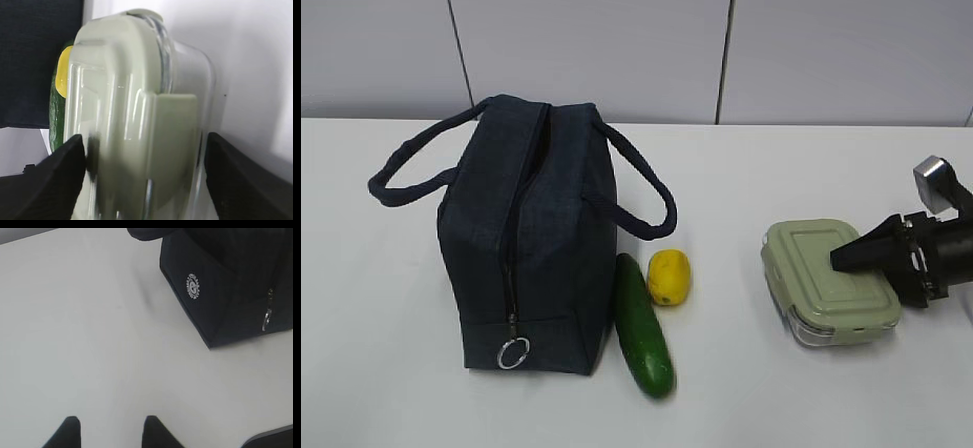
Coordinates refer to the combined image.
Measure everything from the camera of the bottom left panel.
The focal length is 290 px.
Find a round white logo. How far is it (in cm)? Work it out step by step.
Location: (192, 285)
Edge pixels: (191, 273), (193, 299)
Span in the image = sqrt((193 - 191)**2 + (299 - 273)**2) = 26 px
Real span ~ 3.6 cm
Depth = focal length * real span / span in the image = 290 * 3.6 / 26 = 40.2 cm
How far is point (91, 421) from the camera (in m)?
0.39
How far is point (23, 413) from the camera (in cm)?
41.5
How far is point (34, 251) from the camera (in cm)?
64.4
